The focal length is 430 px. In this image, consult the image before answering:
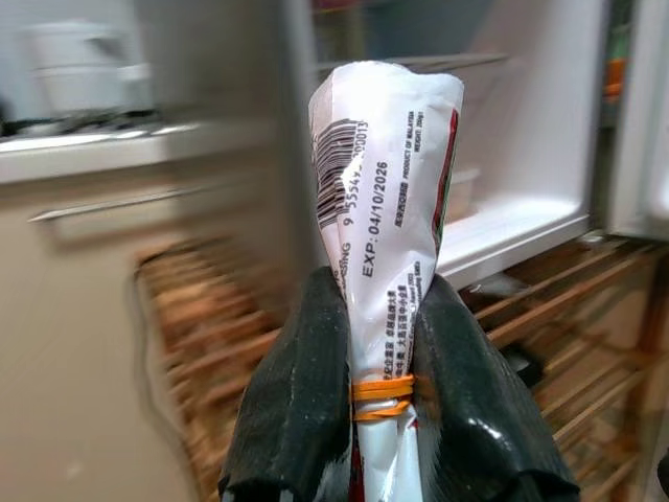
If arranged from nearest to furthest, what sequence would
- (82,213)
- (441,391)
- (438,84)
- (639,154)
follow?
(441,391), (438,84), (639,154), (82,213)

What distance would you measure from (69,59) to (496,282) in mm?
922

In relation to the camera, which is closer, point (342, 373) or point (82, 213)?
point (342, 373)

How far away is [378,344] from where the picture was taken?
74 mm

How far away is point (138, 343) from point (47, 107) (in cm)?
54.8

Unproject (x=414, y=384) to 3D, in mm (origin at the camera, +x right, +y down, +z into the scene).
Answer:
(13, 23, 71)

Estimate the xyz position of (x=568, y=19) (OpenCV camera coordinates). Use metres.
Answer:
(0.232, -0.233, 0.425)

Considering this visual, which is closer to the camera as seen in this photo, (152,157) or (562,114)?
(562,114)

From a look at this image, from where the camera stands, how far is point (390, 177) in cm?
7.7

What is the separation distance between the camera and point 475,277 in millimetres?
424

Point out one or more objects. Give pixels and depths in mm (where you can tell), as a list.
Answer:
- orange rubber band (384,395)
- white packet (386,188): 77 mm

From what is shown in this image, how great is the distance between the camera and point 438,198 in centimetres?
8.0

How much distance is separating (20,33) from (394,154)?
105.5cm

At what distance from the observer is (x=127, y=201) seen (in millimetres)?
624

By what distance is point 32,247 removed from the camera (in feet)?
1.862

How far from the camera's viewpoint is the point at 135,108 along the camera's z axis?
2.975 feet

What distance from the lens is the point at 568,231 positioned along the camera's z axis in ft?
1.582

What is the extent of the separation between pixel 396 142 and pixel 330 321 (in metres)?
0.035
